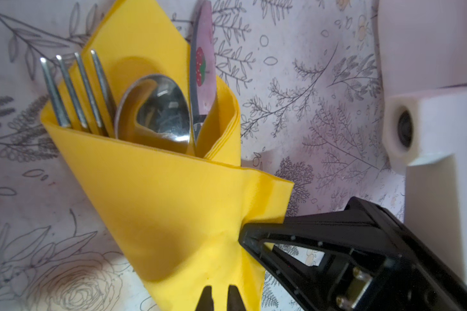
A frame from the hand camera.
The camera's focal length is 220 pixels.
Query: sideways offset the paper napkin @ (x=175, y=211) vs gripper
a: 0.021m to the left
b: 0.021m to the right
Result: a: 0.021m to the left
Query: In the end effector frame, what up/down move lines me up with the paper napkin @ (x=175, y=211)?
a: 0.026m up
b: 0.026m down
Result: a: 0.026m up
Query: Give the depth of the paper napkin @ (x=175, y=211) relative to the camera.
a: 0.048m
b: 0.488m
c: 0.225m
d: 0.104m
Result: d: 0.104m
